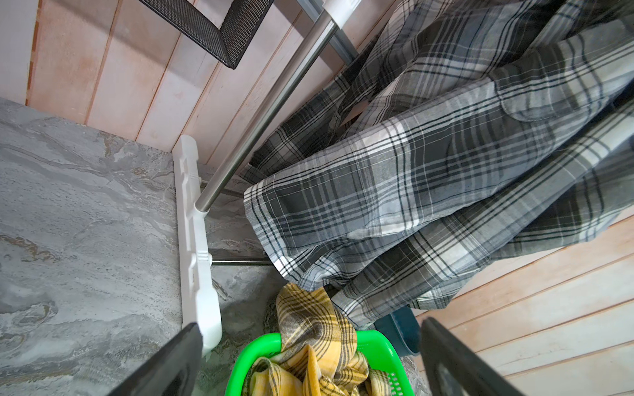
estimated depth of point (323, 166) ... 227 mm.
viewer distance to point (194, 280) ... 314 mm.
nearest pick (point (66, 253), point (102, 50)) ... Point (66, 253).
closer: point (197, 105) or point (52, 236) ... Point (52, 236).
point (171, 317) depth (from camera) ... 299 mm.
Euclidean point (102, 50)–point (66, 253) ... 276 mm.
